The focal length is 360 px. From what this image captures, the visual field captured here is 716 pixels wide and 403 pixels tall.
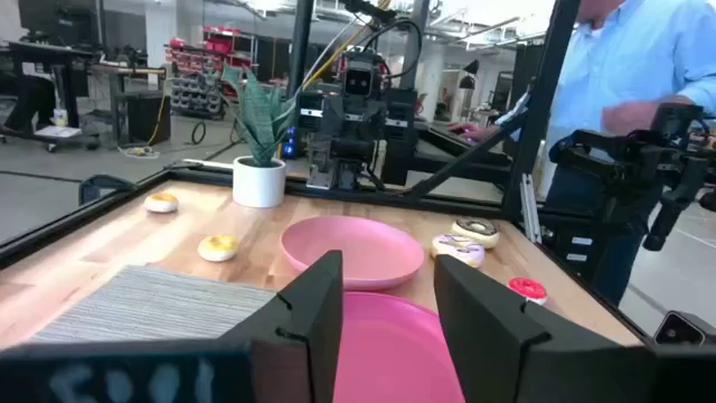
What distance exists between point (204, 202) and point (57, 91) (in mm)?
4603

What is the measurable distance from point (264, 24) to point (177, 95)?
1.458 m

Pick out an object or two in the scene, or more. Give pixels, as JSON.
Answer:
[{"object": "blue shirt", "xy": [627, 67]}]

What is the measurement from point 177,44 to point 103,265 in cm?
492.1

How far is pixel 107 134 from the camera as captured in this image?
431.8 cm

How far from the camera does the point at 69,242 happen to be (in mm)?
487

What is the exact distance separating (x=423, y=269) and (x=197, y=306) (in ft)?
1.082

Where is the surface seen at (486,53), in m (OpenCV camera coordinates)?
(1.442, -1.754, 4.156)

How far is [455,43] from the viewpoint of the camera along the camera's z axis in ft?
13.500

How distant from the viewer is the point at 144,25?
4.359 meters

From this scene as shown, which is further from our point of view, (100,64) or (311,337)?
(100,64)

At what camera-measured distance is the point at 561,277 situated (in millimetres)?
609

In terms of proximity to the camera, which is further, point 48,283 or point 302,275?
point 48,283

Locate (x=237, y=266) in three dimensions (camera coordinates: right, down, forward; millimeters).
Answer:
(-168, 84, 492)

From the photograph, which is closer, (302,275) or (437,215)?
(302,275)

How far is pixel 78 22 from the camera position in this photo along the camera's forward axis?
4019 mm

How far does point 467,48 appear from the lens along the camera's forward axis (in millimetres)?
4130

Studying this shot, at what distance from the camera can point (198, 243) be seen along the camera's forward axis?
53.9 cm
